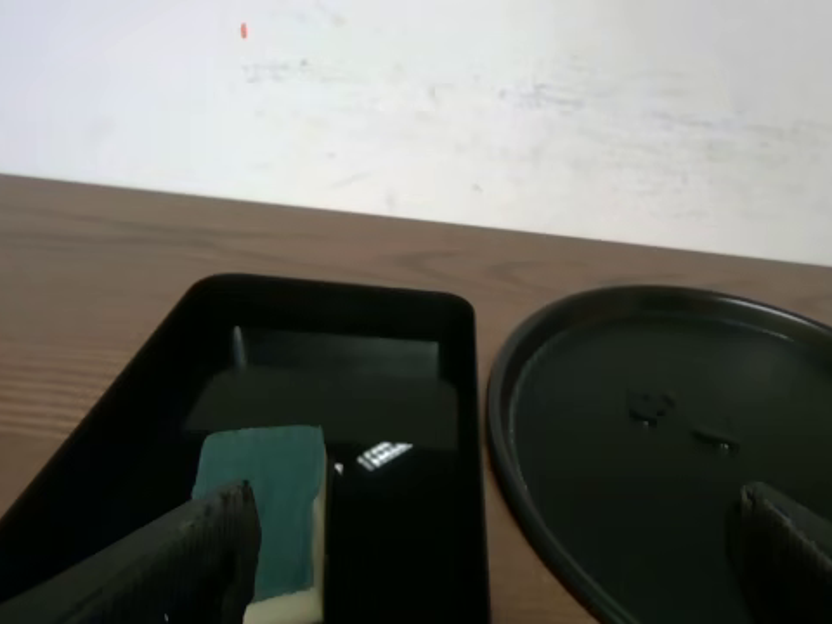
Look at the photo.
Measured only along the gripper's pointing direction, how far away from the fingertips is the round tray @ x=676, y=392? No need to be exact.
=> 27 cm.
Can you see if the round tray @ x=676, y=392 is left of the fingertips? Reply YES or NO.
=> NO.
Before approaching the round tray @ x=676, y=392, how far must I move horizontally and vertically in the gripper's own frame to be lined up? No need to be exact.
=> 13 cm right and 16 cm down.
